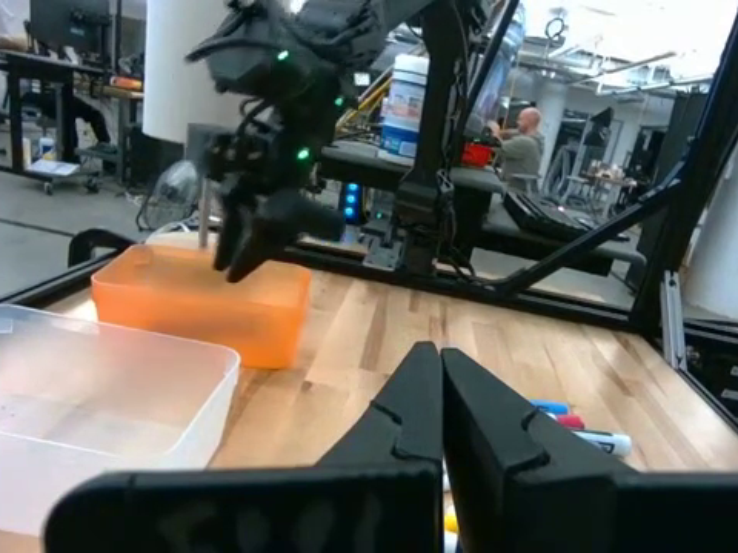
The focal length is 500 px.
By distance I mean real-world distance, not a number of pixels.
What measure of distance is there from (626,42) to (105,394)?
4.214 meters

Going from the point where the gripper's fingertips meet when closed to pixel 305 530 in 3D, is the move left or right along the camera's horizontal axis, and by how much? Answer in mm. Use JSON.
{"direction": "left", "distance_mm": 21}

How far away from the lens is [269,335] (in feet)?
1.429

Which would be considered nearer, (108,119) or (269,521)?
(269,521)

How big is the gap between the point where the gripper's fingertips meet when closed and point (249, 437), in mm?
284

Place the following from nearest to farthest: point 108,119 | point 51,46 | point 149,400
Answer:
point 149,400 < point 51,46 < point 108,119

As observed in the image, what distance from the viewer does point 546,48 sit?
3.751 meters

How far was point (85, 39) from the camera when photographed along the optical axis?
3.183 meters

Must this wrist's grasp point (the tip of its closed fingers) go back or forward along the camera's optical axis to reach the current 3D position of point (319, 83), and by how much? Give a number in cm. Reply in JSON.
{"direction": "forward", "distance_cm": 29.4}

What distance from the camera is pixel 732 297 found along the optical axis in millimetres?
3161

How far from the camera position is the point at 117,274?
0.447 metres

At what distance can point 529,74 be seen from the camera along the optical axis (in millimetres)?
3825

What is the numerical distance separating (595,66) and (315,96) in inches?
156.16

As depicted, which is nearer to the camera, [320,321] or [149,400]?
[149,400]

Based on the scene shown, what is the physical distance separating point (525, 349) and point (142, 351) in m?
0.374

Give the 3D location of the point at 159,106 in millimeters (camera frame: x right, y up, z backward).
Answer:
(-222, 180, -541)

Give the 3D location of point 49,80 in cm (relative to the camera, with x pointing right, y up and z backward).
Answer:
(-197.3, 121.6, -319.3)

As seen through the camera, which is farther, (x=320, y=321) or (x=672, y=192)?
(x=672, y=192)

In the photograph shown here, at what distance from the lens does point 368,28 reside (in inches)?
16.63

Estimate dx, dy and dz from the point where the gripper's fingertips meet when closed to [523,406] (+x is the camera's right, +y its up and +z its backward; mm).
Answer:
(7, 0, 34)

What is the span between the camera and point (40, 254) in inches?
88.51

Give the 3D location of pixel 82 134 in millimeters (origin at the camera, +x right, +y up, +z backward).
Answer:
(-1967, 979, -3532)

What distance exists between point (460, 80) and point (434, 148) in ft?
0.292

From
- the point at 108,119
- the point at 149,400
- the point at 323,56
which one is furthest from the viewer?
the point at 108,119

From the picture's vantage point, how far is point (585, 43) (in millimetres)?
3654

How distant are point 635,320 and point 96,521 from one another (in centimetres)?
77.3

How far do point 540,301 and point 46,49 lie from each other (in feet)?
11.992
